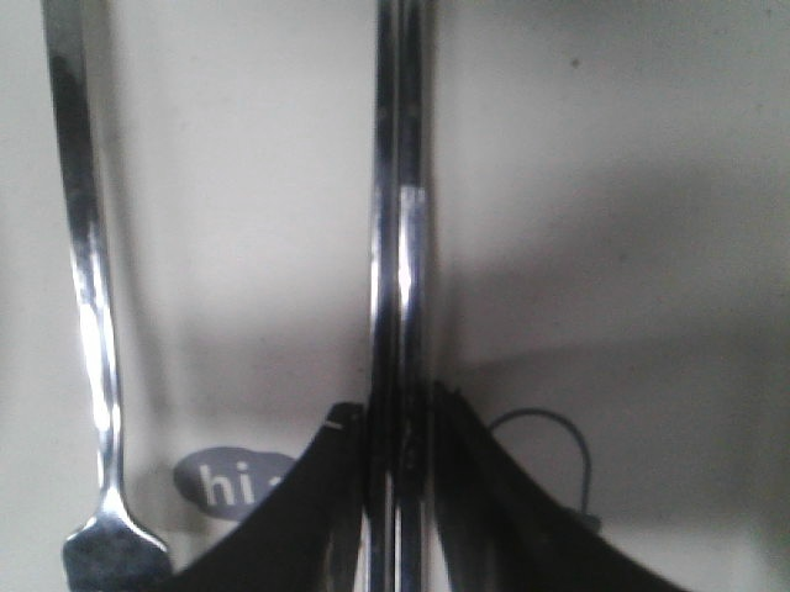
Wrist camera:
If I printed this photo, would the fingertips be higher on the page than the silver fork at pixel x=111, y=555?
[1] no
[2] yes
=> [2]
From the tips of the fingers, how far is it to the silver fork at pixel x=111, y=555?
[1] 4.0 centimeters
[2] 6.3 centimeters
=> [2]
